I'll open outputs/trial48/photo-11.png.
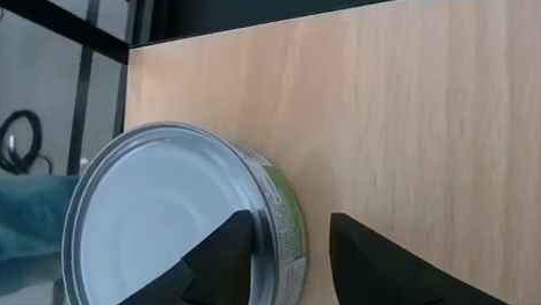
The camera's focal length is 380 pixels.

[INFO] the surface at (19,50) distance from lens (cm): 166.5
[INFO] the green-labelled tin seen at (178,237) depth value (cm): 11.7
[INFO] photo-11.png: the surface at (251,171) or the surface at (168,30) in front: surface at (251,171)
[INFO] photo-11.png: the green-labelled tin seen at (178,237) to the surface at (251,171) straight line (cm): 3.3
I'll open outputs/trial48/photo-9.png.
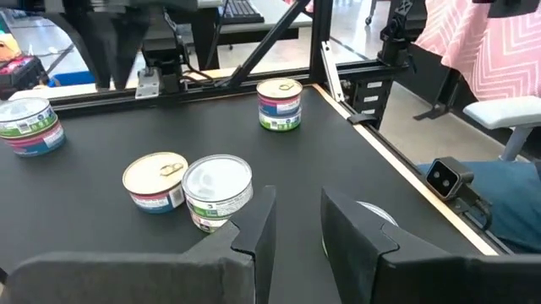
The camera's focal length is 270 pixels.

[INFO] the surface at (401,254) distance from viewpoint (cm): 5.7
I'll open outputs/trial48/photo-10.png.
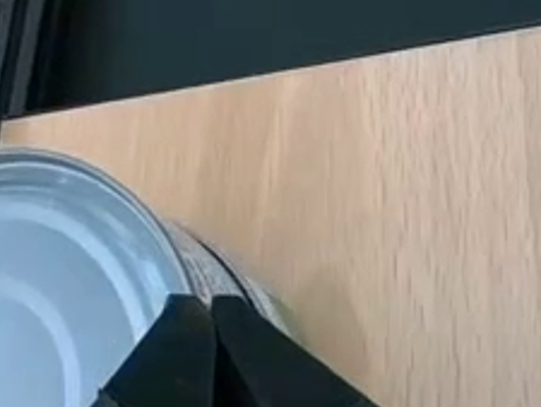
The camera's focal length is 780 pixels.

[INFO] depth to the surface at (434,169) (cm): 17.3
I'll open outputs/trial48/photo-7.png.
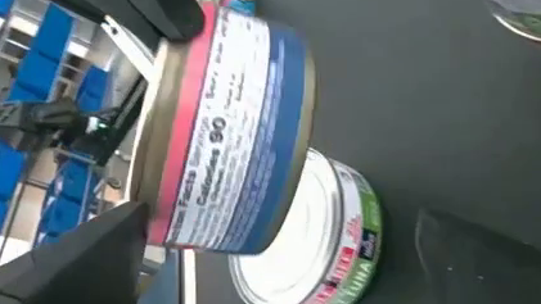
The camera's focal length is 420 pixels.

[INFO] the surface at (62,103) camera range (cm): 64.8
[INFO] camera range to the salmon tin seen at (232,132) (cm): 10.7
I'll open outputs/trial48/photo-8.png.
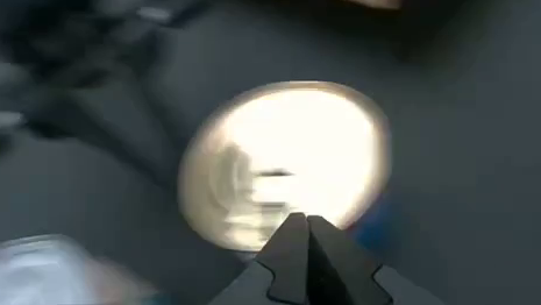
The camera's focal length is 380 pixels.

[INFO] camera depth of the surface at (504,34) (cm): 21.6
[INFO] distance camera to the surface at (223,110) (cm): 26.1
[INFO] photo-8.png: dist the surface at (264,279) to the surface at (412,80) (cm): 18.6
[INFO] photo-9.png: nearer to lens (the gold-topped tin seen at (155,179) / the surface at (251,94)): gold-topped tin seen at (155,179)
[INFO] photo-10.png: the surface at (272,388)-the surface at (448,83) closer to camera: surface at (272,388)
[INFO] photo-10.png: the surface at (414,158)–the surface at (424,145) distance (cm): 0.3
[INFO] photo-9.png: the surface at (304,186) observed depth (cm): 41.4
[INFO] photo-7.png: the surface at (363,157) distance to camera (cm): 22.9
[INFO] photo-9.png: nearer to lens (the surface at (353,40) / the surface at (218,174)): surface at (218,174)
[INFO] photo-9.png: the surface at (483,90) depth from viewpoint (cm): 191.1
